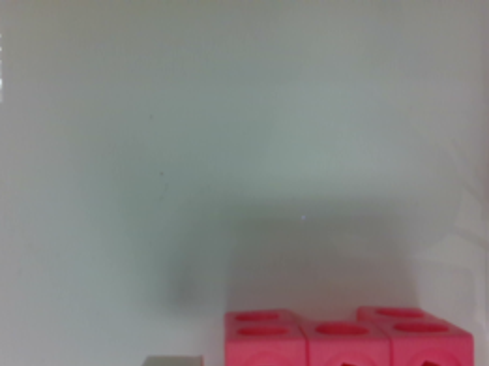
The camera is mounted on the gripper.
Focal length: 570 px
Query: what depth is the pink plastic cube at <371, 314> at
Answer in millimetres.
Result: Somewhere near 164 mm.
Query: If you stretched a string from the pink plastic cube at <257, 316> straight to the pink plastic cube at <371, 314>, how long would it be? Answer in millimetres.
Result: About 33 mm apart.
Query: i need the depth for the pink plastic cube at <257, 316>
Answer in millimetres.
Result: Close to 167 mm.
